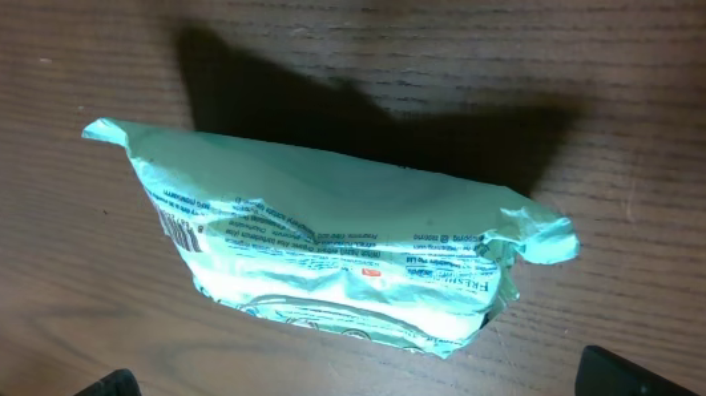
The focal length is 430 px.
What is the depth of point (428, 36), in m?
0.107
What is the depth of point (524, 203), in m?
0.097
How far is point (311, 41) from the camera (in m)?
0.117
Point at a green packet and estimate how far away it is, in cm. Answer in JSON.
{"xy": [337, 243], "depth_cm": 10.7}
